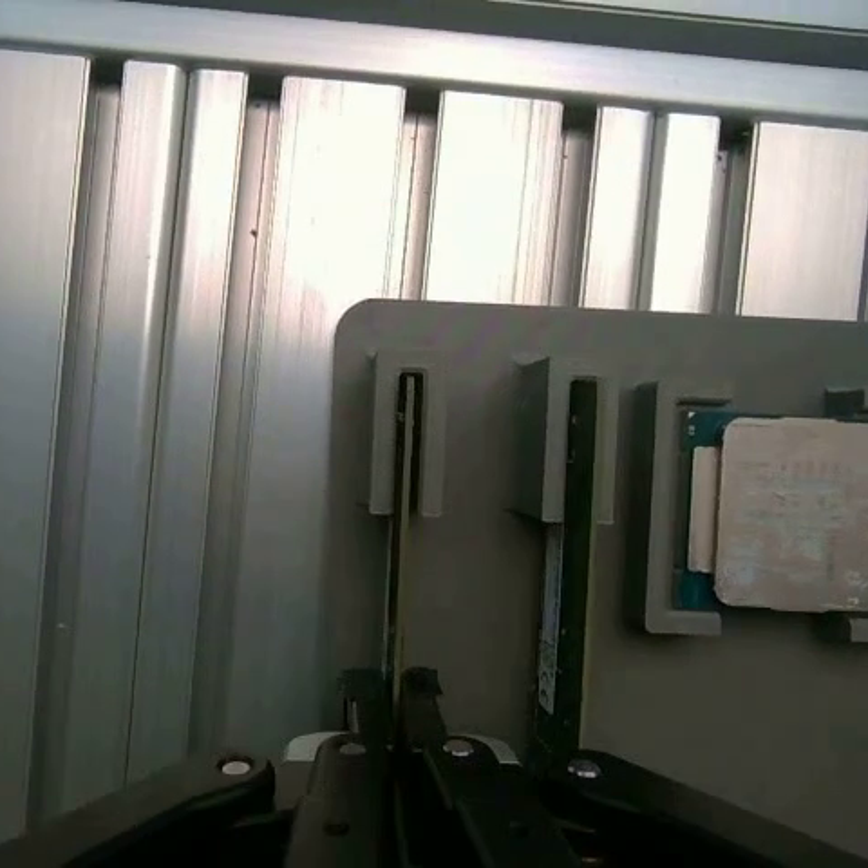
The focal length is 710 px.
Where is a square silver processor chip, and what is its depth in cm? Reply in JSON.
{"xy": [800, 543], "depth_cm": 16.0}
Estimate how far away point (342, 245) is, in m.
0.18
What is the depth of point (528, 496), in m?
0.17
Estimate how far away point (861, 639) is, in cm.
16.3
